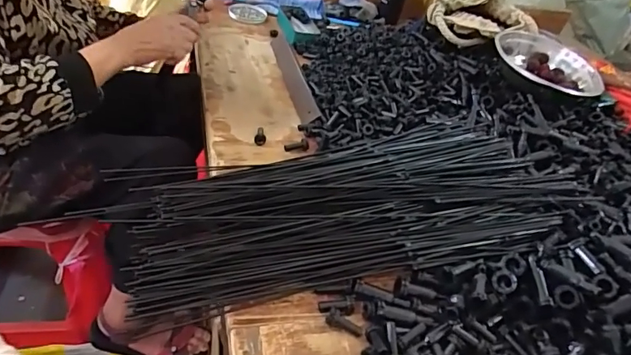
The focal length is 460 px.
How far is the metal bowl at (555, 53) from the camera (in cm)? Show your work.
Edge pixels: (494, 44), (603, 81)
Actual span ≈ 24.4 cm
Apparent span = sqrt((603 - 494)^2 + (81 - 44)^2) = 115 px
Distance = focal length * actual span / apparent span = 460 * 24.4 / 115 = 97.6 cm
